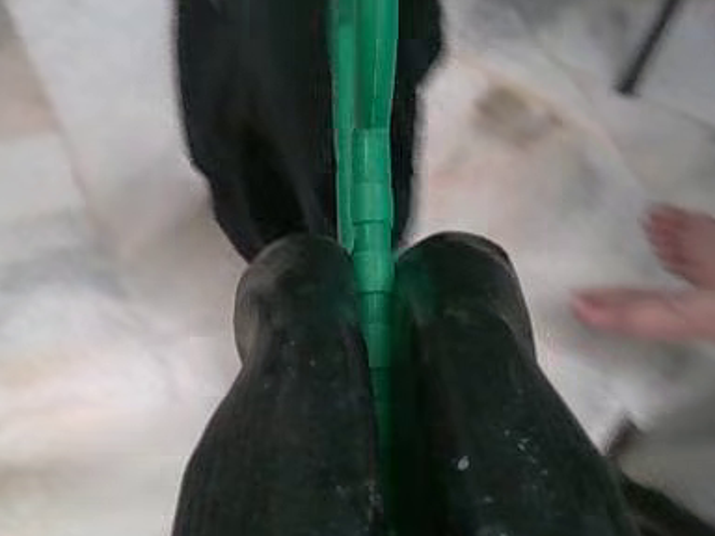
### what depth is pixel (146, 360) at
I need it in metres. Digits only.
0.773

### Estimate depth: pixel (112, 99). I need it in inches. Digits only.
34.5

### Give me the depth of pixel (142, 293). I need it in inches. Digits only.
31.4

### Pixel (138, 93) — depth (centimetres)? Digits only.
88.5

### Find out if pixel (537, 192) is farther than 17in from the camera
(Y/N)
Y

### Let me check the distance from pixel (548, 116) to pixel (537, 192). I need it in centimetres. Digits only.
11.5

